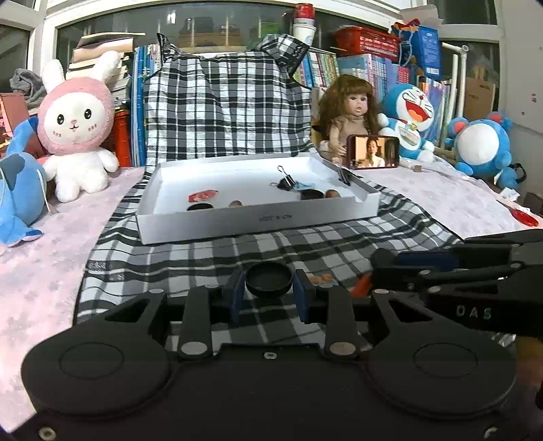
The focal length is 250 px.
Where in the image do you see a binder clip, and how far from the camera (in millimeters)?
[286,181], 397 millimeters

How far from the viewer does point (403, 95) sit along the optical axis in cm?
60.1

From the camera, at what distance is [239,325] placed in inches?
6.73

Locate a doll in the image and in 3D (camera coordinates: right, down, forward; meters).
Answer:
(350, 119), at (0.204, -0.241, 0.592)

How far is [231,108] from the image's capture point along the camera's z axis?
1.788ft

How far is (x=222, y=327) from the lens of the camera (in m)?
0.168

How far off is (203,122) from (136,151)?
0.591ft

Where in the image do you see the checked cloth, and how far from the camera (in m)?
(305,244), 0.264 m

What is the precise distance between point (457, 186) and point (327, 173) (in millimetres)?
337

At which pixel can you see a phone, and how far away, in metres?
(372, 152), 0.559 metres

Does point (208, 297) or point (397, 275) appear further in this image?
point (397, 275)

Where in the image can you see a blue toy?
(19, 197)

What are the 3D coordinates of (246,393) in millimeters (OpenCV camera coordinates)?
(-5, 39, 44)

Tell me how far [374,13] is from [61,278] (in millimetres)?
1207

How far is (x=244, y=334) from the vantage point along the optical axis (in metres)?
0.164

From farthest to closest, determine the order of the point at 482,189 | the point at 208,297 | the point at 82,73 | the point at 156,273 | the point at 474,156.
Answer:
the point at 474,156, the point at 482,189, the point at 82,73, the point at 156,273, the point at 208,297

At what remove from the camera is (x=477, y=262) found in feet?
0.503

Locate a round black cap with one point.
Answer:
(269,279)

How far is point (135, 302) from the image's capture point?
0.080m

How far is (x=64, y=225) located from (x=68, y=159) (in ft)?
0.550

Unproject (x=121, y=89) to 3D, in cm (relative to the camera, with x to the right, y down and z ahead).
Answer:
(-32.7, -27.4, 44.0)

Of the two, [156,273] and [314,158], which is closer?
[156,273]

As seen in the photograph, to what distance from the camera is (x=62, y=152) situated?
1.149ft
